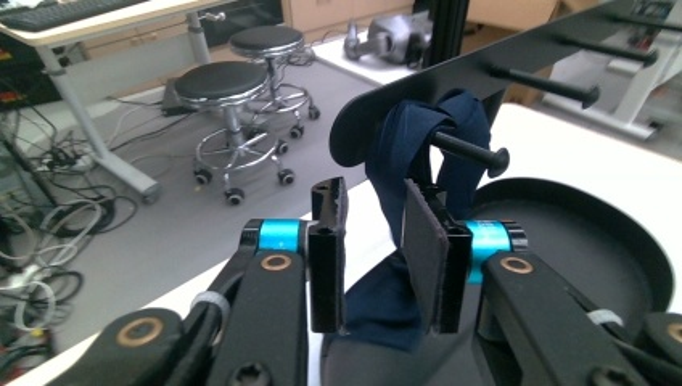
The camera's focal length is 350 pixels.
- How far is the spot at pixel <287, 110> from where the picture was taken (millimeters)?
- 1732 millimeters.
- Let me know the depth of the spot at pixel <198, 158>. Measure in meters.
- 1.403 meters.
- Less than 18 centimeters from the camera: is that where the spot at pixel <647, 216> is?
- No.
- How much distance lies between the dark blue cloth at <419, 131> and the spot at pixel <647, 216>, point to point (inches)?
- 15.2 inches.
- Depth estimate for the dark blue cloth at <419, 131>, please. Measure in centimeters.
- 9.6 centimeters.
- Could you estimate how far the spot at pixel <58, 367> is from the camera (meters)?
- 0.256 meters.
